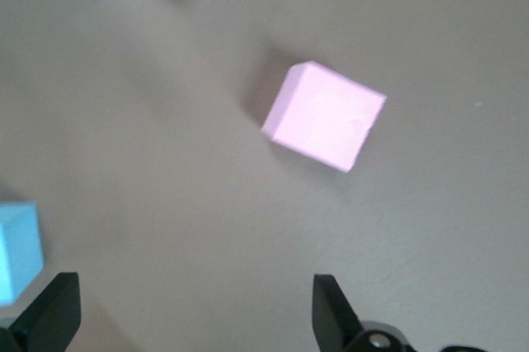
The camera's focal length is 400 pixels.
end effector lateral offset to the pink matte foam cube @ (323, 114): 83 mm to the right
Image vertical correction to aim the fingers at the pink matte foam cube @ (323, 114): up
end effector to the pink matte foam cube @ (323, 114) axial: 125 mm
